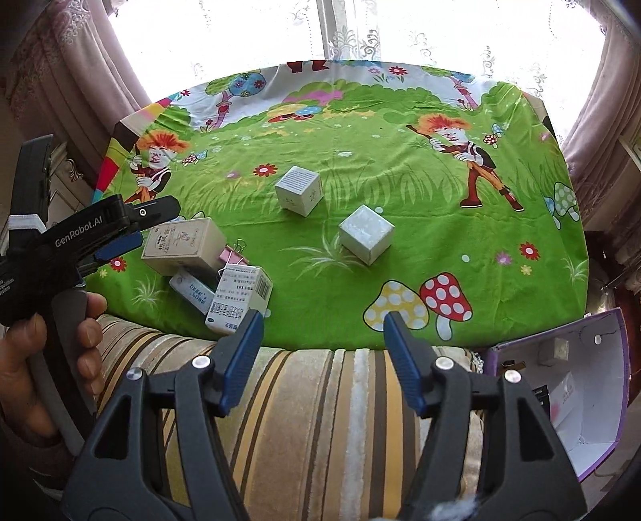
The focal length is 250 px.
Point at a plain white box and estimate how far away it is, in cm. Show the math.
Location: (365, 234)
Edges: (351, 251), (380, 216)
Span in the image = √((380 − 351)² + (251 − 216)²) = 45 px
Real span ≈ 4.8 cm
Depth = focal length × real span / span in the image = 250 × 4.8 / 45 = 26.7 cm
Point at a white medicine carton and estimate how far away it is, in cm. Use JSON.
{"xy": [243, 288], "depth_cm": 21.9}
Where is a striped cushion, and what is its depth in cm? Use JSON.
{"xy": [323, 437], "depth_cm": 11.8}
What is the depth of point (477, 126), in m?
0.391
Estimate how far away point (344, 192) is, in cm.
32.1
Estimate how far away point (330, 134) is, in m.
0.400
